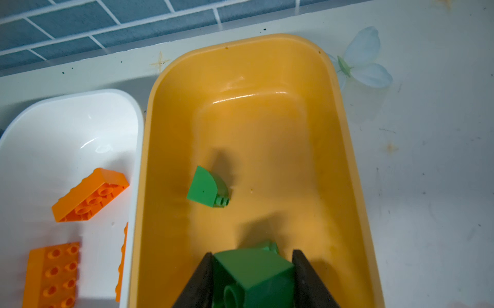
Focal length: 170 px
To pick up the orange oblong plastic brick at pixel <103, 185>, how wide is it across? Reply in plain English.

Probably around 3.7 cm.

